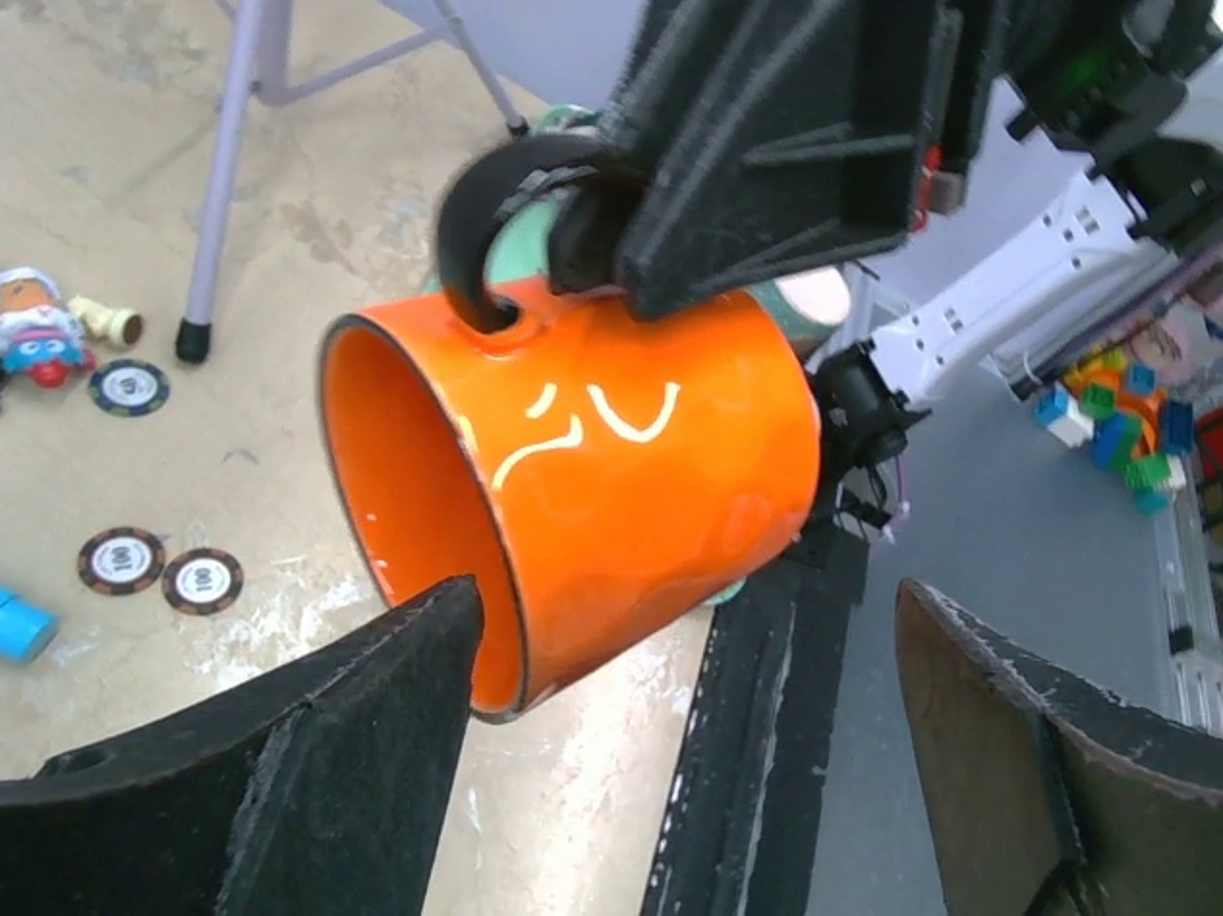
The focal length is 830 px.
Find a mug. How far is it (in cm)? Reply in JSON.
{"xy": [574, 491], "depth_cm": 15.1}
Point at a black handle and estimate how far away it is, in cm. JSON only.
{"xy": [480, 230], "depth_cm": 14.3}
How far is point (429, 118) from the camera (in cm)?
72.8
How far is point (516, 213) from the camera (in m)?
0.144
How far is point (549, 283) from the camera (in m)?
0.160
